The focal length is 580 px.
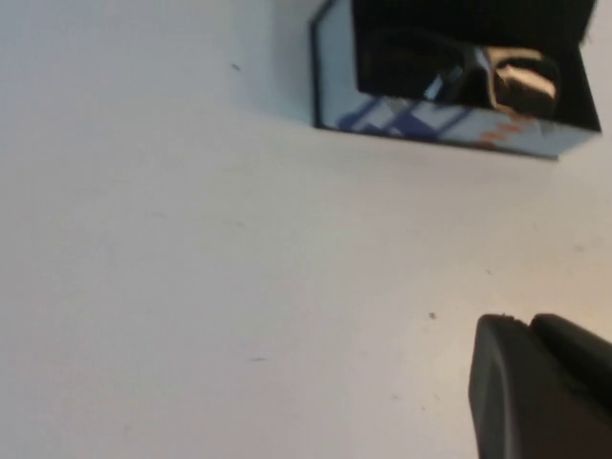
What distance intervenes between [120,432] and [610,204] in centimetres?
28.1

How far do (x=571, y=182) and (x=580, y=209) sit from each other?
1.6 centimetres

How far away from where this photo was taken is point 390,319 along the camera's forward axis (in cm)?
25.0

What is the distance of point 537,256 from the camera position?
29.4 centimetres

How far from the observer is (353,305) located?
24.7cm

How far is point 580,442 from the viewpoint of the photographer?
6.3 centimetres

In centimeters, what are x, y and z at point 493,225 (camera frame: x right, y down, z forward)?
(9.6, -0.6, 29.0)

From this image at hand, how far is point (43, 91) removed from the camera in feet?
0.75

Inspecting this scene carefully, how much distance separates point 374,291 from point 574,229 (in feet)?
0.42

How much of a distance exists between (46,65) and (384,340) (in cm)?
17.8

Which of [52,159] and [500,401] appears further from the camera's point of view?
[52,159]

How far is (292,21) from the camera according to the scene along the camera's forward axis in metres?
0.29

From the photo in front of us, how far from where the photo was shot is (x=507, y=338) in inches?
3.82

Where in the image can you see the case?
[449,129]

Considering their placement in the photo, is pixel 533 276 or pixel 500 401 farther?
pixel 533 276

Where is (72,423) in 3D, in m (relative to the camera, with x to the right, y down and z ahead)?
(-0.077, 0.062, 0.195)

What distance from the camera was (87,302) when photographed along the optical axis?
8.22 inches
